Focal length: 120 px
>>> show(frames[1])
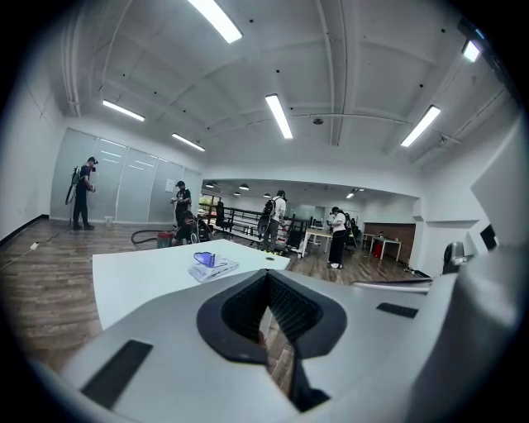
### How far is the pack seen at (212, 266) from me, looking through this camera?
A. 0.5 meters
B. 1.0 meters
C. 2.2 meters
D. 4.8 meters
A

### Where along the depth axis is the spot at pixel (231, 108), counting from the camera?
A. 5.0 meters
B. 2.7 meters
B

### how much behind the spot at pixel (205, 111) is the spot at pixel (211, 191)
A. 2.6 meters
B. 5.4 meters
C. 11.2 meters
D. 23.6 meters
A

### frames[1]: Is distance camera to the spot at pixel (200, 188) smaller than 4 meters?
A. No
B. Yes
A

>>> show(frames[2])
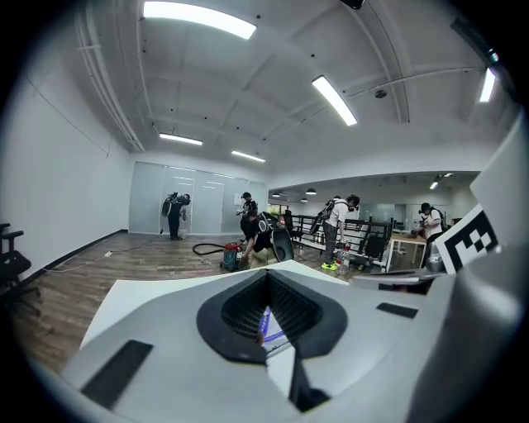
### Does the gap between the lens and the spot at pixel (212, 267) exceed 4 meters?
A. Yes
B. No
B

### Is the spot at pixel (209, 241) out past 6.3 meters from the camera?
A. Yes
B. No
B

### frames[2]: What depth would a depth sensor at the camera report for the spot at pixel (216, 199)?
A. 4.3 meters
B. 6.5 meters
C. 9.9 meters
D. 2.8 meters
A

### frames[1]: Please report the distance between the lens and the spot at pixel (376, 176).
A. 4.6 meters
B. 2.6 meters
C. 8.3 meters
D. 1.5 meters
B

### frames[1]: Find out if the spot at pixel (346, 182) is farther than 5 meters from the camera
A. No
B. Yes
A

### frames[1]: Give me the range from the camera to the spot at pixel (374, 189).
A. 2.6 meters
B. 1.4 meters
A

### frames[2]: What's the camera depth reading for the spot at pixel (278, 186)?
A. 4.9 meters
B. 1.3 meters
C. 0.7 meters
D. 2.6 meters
A

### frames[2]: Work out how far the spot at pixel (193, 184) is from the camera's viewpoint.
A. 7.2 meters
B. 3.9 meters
B

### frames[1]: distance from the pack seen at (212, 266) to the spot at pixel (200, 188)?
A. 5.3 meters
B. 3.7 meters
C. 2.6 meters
A

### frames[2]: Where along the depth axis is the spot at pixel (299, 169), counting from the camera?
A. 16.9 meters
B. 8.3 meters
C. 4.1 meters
C

